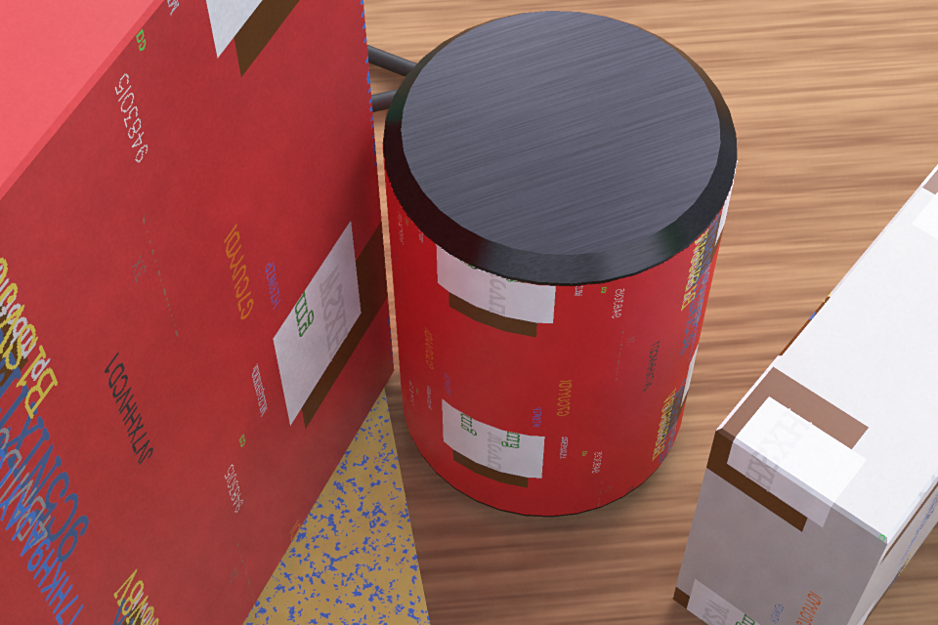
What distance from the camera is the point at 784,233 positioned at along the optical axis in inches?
17.58

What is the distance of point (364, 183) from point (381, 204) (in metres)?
0.108

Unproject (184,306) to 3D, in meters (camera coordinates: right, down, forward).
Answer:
(-0.051, -0.001, 0.281)

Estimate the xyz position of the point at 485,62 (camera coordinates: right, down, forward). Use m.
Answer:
(0.003, -0.053, 0.335)

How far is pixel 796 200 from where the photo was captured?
1.487ft

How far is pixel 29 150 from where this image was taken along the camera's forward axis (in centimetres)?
21.7

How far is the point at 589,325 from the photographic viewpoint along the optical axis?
321 millimetres

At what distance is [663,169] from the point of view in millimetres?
319

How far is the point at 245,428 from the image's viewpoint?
33.2 cm

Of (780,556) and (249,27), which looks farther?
(780,556)

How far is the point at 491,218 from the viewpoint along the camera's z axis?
0.312m

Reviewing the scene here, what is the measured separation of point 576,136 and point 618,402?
6.4 cm

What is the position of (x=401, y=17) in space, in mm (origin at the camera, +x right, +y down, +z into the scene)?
(-21, -93, 494)

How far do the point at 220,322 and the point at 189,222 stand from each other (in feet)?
0.110

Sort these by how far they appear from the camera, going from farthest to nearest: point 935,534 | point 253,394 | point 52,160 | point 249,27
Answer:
point 935,534 > point 253,394 > point 249,27 > point 52,160

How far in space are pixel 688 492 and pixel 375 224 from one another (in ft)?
0.358

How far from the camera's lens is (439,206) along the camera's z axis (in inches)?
12.35

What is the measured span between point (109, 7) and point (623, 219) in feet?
0.388

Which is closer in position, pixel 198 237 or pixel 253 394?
pixel 198 237

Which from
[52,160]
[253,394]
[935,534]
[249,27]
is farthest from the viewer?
[935,534]

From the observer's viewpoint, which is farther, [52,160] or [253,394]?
[253,394]

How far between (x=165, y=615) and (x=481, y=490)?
0.091 m

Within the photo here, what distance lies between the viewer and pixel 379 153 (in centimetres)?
46.3
